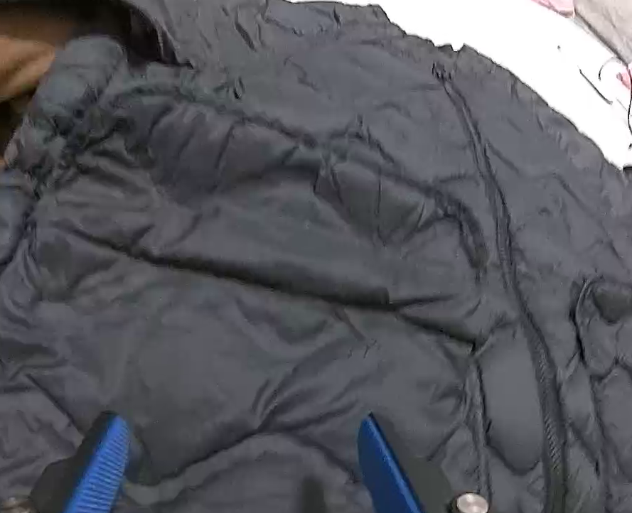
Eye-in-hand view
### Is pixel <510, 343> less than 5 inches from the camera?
nope

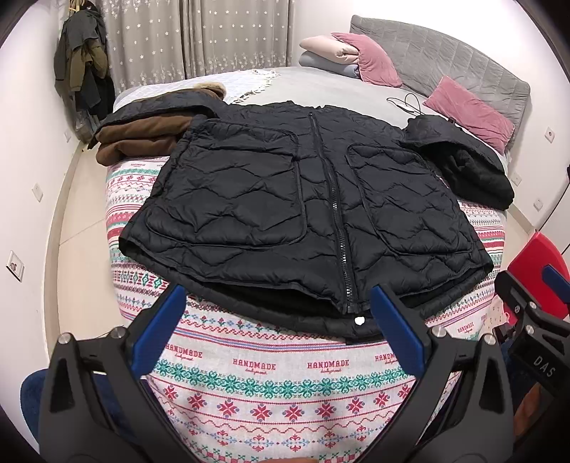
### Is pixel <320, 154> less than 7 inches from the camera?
nope

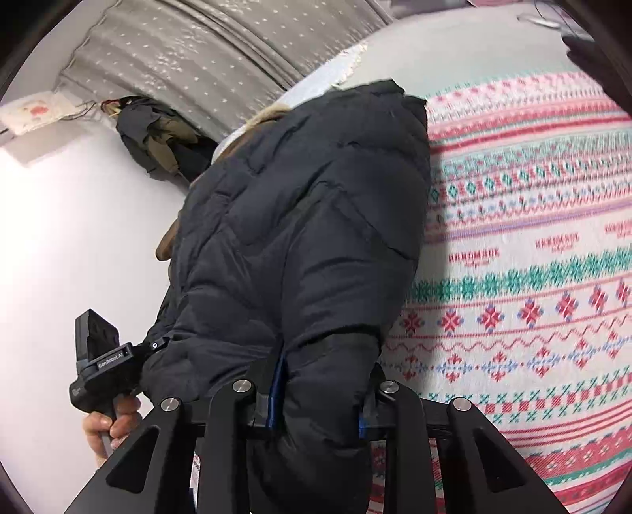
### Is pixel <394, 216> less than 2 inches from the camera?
nope

